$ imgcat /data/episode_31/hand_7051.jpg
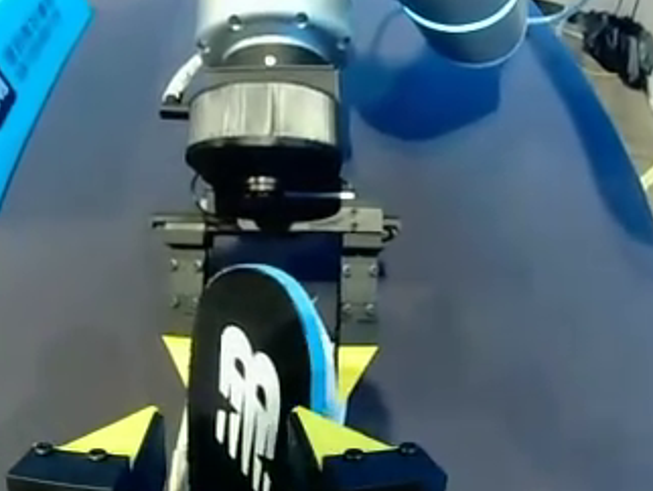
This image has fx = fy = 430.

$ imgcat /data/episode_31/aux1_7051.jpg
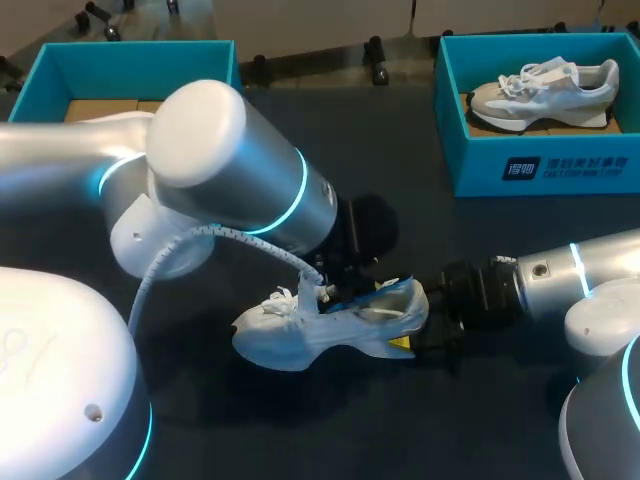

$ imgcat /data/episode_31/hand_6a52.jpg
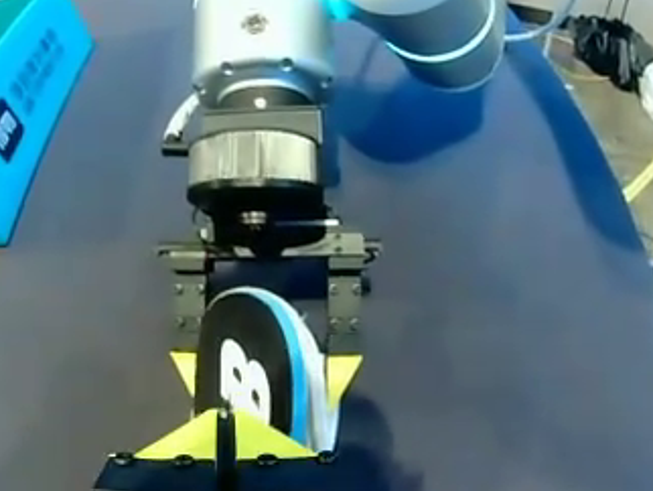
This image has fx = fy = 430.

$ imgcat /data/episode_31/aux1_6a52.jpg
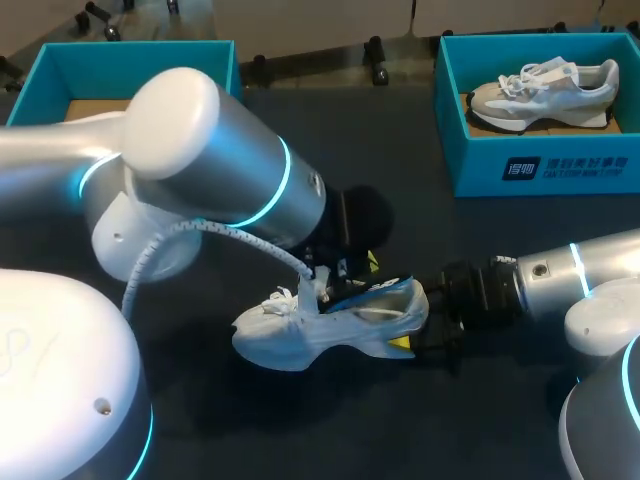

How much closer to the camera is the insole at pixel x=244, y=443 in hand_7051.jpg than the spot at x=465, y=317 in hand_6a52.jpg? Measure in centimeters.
18.6 centimetres
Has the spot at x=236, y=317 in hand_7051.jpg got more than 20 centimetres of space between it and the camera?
no
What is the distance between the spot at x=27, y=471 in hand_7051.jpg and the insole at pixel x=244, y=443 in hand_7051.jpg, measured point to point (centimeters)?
about 7.7 centimetres
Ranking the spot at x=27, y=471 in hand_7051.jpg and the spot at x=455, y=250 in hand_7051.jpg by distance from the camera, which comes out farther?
the spot at x=455, y=250 in hand_7051.jpg
